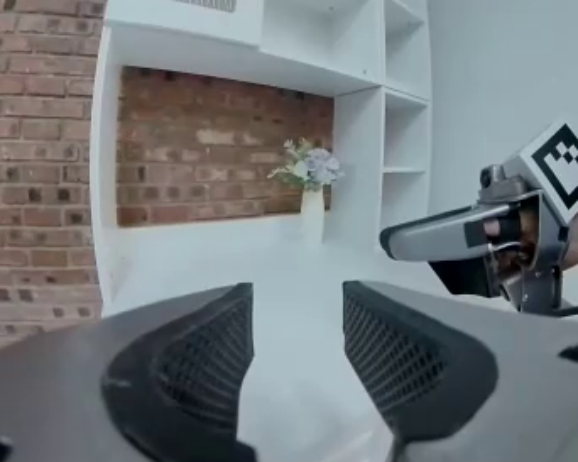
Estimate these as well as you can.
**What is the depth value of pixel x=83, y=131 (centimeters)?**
The depth is 56.1 centimeters.

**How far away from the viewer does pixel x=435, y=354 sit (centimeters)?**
Its depth is about 7.5 centimeters.

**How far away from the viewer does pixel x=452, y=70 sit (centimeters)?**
The camera is 72.2 centimeters from pixel x=452, y=70.

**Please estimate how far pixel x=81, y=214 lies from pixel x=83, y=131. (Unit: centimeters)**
Around 23.3 centimeters, point to point.

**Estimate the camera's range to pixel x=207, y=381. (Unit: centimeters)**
Approximately 9.9 centimeters.

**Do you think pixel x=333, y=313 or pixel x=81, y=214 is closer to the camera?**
Should be pixel x=333, y=313.

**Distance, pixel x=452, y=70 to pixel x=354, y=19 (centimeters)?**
~43.3 centimeters

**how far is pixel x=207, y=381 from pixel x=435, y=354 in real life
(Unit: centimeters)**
About 8.3 centimeters, straight-line.

